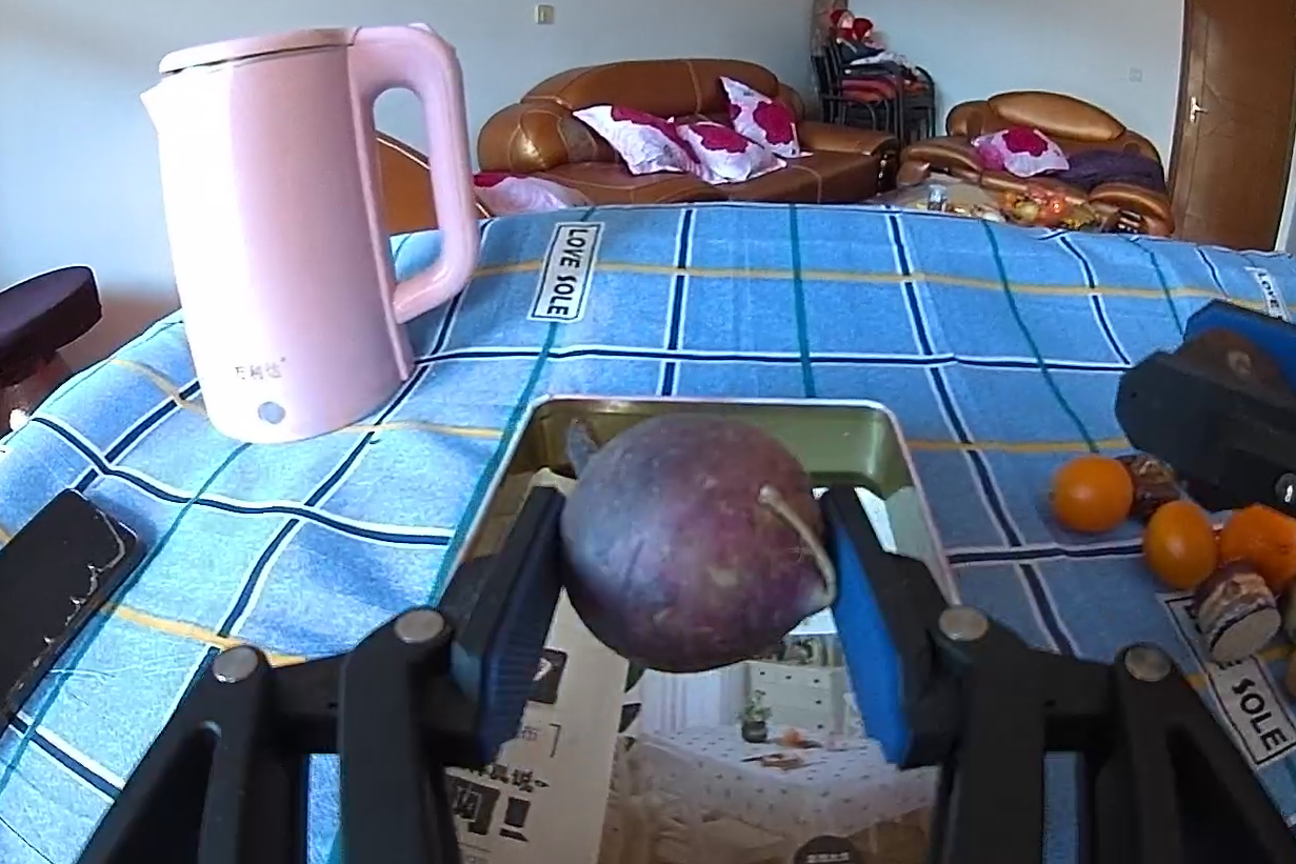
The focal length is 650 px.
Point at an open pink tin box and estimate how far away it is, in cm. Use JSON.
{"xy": [711, 767], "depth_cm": 15.9}
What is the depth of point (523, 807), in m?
0.14
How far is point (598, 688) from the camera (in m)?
0.18
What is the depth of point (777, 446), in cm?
10.8
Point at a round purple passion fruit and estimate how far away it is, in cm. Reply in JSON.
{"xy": [695, 557], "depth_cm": 9.2}
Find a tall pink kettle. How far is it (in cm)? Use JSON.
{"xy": [305, 230], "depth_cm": 28.3}
